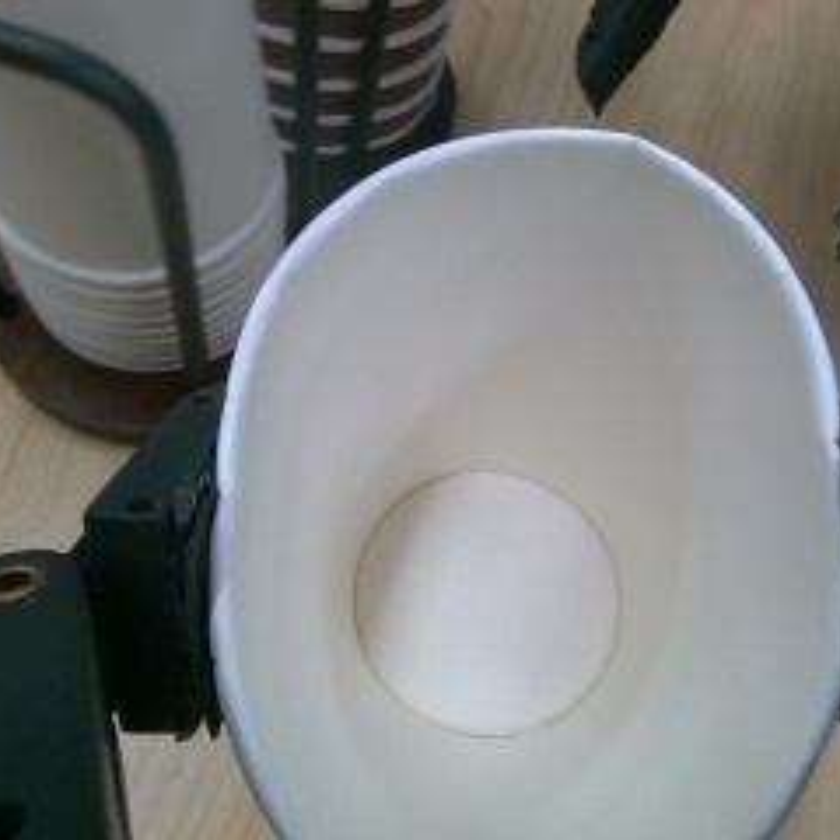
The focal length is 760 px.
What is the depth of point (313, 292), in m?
0.08
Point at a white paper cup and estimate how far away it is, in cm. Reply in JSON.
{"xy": [533, 572], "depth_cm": 14.0}
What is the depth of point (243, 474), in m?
0.08
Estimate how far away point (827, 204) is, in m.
0.31
